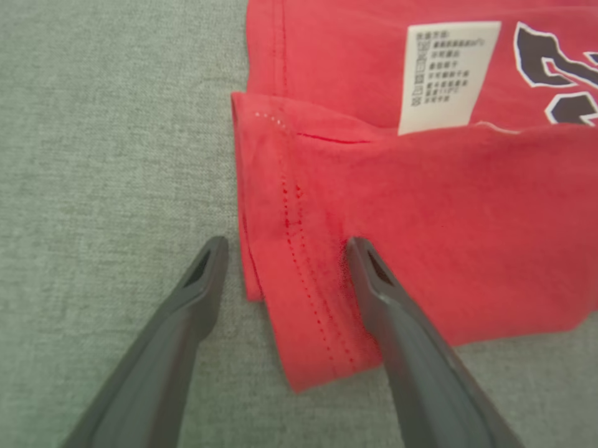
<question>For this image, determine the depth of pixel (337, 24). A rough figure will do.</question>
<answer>15 cm.</answer>
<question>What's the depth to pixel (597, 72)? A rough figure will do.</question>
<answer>17 cm.</answer>
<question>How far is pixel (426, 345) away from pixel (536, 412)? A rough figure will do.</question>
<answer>7 cm.</answer>
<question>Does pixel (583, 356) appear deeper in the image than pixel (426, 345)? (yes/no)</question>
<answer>Yes.</answer>
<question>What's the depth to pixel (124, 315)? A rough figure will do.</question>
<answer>8 cm.</answer>
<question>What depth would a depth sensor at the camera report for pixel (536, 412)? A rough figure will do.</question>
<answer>10 cm.</answer>
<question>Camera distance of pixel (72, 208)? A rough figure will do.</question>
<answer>9 cm.</answer>
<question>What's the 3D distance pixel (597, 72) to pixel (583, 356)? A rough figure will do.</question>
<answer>16 cm.</answer>
